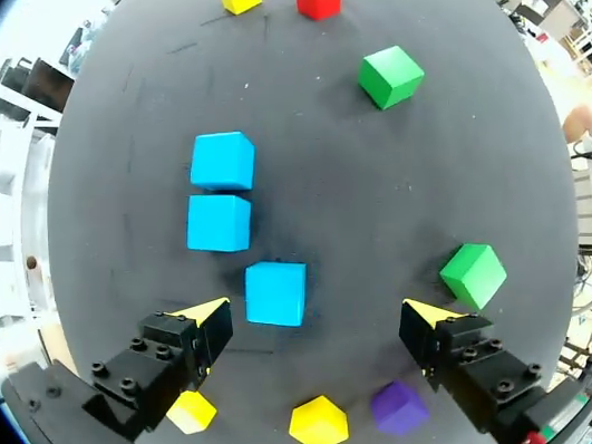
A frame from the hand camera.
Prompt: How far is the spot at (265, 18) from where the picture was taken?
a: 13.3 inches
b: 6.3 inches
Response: b

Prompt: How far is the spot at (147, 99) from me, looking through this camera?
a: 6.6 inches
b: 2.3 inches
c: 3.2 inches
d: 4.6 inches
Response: a

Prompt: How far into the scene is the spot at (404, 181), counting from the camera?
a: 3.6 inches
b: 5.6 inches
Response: b

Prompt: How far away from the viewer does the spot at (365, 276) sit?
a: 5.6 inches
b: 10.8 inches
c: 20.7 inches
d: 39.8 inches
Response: a

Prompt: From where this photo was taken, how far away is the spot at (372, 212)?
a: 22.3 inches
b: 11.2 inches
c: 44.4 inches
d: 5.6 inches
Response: d

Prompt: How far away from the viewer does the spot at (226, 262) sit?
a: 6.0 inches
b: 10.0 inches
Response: a

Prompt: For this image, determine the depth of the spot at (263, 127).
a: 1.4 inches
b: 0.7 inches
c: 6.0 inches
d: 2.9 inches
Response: c

